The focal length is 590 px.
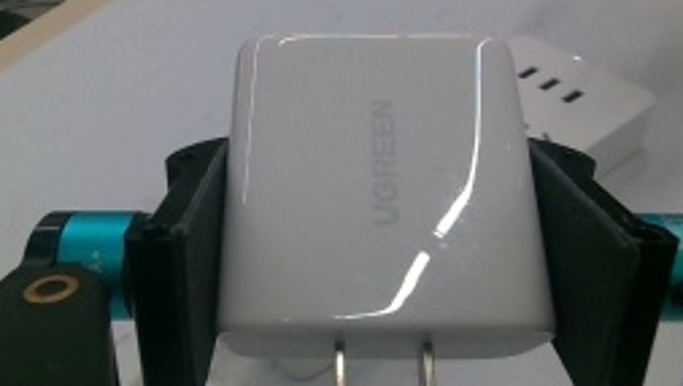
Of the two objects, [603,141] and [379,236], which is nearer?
[379,236]

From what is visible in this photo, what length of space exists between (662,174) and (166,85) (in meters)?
0.295

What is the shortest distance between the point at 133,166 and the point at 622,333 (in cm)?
29.9

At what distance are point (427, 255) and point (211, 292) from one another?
2.8 centimetres

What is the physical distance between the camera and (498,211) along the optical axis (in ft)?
0.258

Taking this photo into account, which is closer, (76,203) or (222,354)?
(222,354)

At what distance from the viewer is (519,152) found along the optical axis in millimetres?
83

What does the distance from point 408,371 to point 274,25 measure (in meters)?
0.288

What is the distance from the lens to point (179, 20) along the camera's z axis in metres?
0.447

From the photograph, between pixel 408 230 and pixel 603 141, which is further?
pixel 603 141

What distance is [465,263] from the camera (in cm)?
7.6

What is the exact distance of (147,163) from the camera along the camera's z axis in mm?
326

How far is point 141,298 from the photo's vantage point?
0.065 meters

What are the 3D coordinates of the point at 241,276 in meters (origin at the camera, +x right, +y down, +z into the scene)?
(-0.013, 0.011, 0.075)

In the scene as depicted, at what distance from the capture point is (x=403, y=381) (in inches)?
8.76

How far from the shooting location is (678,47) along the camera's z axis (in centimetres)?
36.6

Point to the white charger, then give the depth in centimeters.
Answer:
(384, 211), 7.8 centimeters

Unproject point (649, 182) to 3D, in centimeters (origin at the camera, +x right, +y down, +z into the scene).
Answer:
(14.8, -0.5, 28.7)
